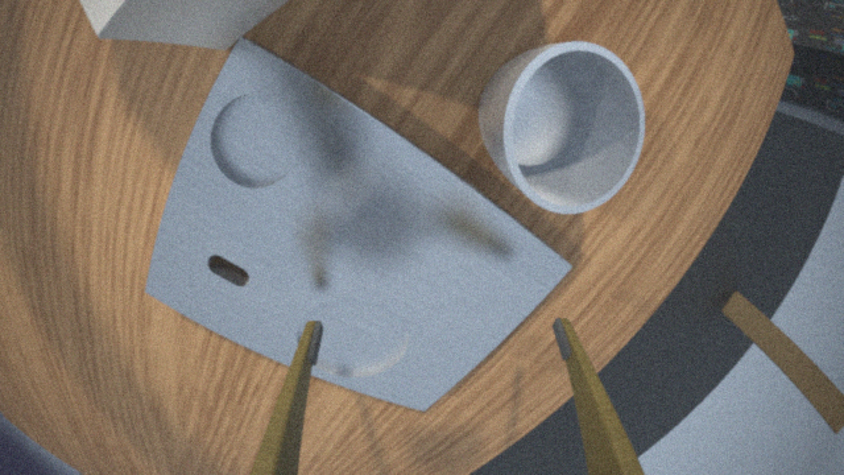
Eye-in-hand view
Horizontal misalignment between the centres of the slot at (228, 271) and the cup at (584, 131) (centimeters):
13.8
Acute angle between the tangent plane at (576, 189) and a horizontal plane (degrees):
87
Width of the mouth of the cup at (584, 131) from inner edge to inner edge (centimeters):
5.1
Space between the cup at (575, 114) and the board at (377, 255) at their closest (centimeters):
1.2
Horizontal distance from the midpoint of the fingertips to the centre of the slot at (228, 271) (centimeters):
8.7
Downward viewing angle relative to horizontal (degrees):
61
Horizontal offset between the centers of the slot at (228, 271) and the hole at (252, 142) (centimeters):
5.5
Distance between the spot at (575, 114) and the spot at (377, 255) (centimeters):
10.1
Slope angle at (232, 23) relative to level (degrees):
90
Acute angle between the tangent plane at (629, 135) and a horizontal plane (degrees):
89
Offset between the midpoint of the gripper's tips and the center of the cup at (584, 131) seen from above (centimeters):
8.5
